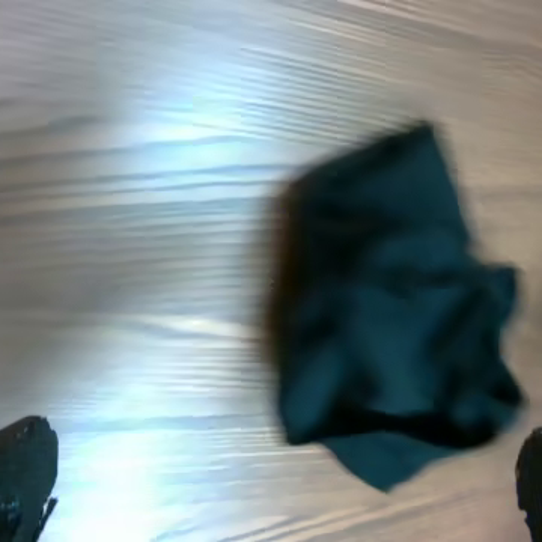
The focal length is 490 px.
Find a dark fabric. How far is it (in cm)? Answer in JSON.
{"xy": [401, 392], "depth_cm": 28.7}
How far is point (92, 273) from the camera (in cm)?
29.7
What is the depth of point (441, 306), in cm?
30.1
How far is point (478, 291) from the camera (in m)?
0.310
